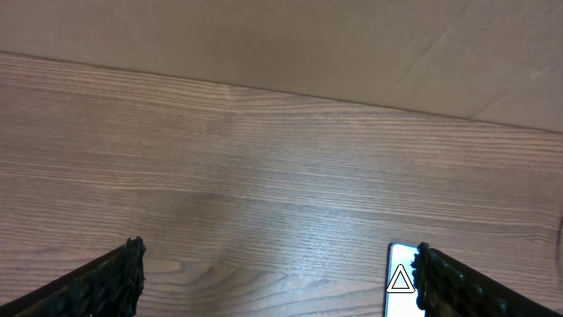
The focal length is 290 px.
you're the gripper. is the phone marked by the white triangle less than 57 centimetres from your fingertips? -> Yes
